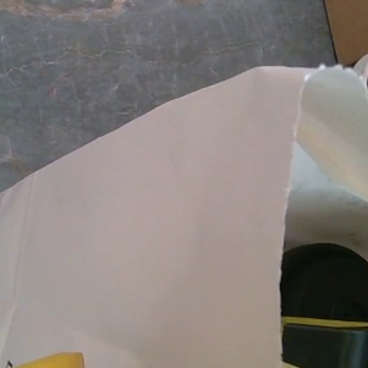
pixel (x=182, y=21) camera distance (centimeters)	37
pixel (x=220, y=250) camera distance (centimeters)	7
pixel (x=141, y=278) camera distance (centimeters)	9
